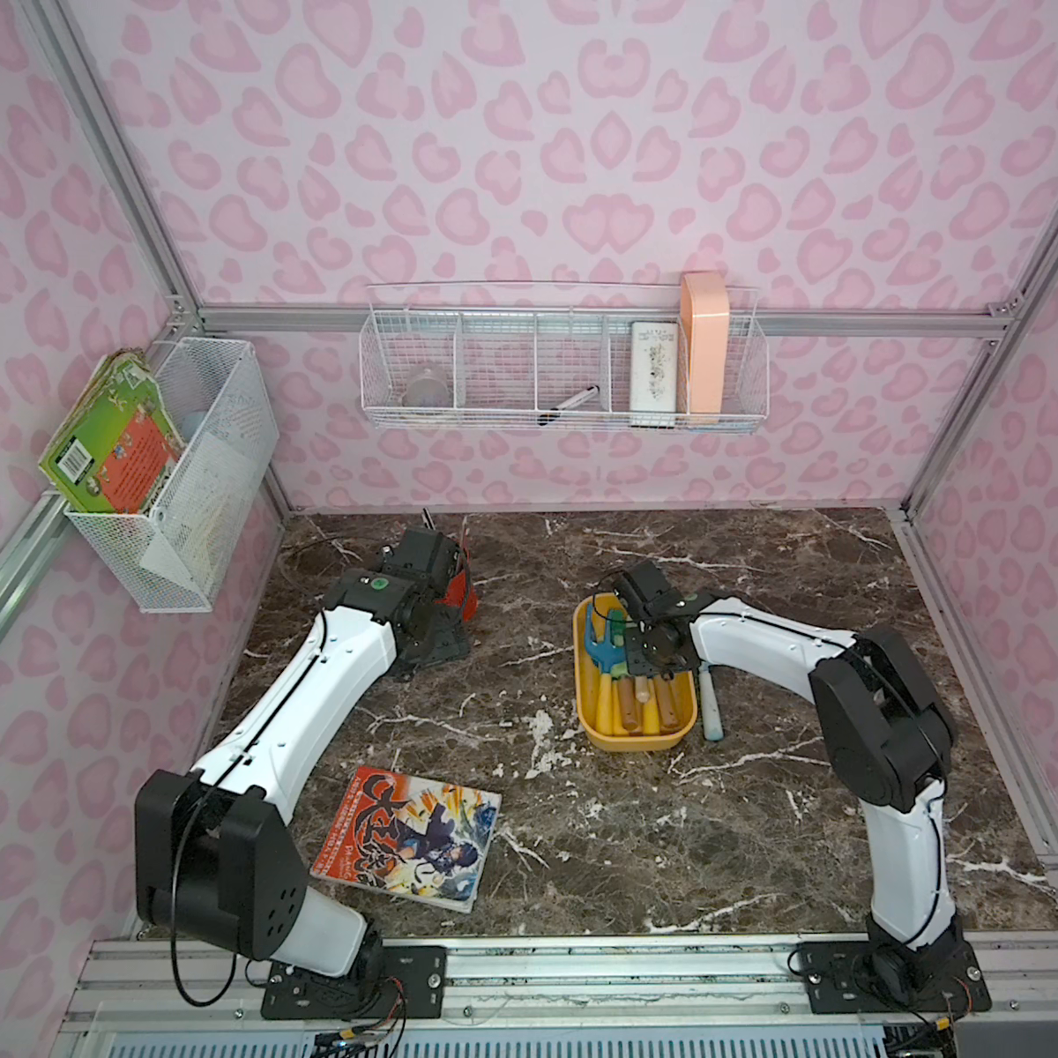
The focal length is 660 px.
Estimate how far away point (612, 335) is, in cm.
96.8
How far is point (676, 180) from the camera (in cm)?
85.3
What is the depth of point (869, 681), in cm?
59.5
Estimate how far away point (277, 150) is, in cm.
81.6
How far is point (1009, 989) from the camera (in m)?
0.742
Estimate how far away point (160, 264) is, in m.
0.880
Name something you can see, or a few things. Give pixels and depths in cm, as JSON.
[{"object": "green red book", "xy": [115, 448], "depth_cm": 73.5}, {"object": "pink box", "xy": [704, 300], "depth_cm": 83.1}, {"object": "white papers in basket", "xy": [209, 493], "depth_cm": 87.6}, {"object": "white card box", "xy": [654, 344], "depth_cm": 93.5}, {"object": "manga comic book", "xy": [408, 836], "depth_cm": 84.7}, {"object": "grey round object", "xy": [427, 391], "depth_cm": 99.0}]
